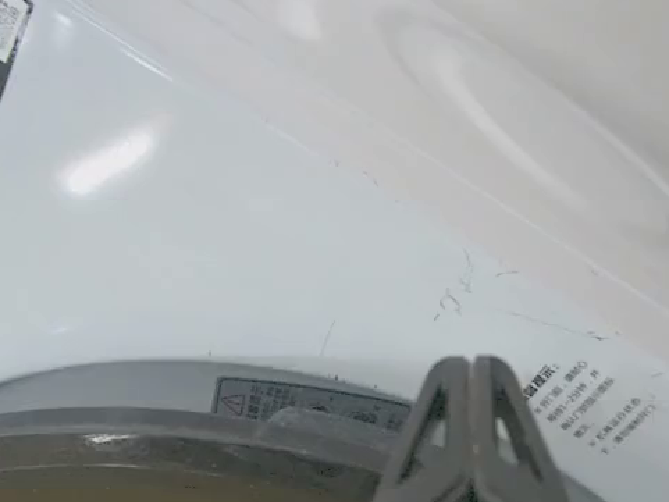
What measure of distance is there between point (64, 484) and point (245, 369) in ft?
0.243

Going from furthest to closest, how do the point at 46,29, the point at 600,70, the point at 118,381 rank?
the point at 600,70 > the point at 118,381 > the point at 46,29

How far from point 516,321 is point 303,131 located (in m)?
0.093

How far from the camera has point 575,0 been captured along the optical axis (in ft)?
2.172

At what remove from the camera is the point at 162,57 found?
0.722 ft

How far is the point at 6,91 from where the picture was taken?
0.235 meters

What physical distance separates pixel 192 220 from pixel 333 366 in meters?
0.070

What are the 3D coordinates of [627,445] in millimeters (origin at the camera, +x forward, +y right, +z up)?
(241, 112, -74)

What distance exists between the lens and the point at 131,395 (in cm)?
25.4

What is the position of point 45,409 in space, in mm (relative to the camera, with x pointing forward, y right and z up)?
(260, -103, -58)

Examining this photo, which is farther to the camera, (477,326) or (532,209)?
(532,209)

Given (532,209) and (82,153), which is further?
(532,209)

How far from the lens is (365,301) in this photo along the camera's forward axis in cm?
23.8

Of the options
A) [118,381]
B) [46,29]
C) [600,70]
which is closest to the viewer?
[46,29]

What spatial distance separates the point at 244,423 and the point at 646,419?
14.6 centimetres

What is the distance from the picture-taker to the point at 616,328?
227mm

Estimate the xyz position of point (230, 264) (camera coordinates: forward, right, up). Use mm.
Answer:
(244, -35, -5)

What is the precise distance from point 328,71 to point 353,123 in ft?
0.143

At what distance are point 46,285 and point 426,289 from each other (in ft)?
0.447

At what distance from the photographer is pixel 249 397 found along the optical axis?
247 millimetres

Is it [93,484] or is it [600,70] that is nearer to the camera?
[93,484]

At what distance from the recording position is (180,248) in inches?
9.65

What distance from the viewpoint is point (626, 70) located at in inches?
26.49
